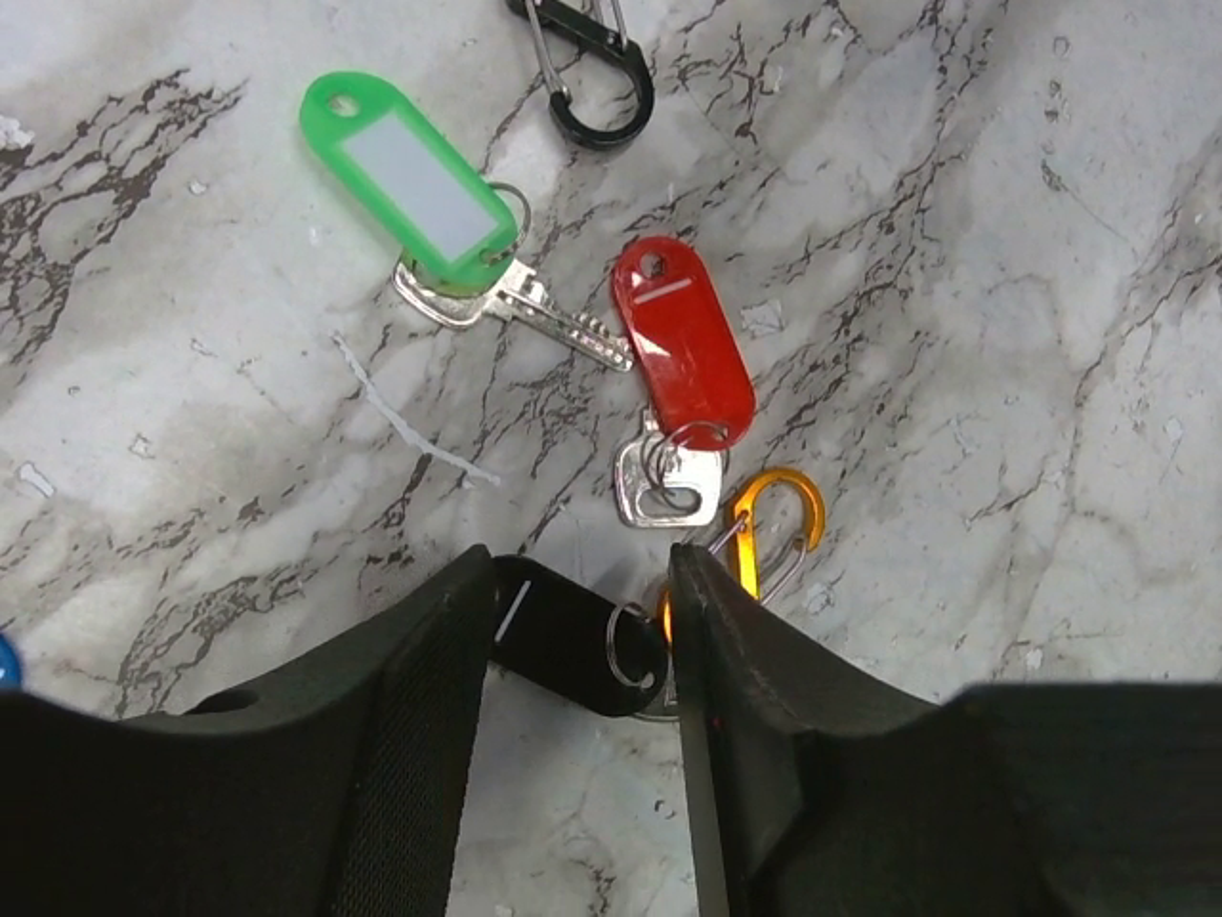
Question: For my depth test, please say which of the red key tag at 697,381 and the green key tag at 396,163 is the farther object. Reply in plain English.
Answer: It's the red key tag.

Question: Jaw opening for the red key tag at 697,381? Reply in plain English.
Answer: Close to 2.1 centimetres.

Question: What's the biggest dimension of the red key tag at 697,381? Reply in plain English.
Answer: About 4.8 centimetres.

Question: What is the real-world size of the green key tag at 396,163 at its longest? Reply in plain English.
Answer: Maybe 4.9 centimetres.

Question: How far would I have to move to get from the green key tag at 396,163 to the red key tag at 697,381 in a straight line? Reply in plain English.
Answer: I get 7.5 centimetres.

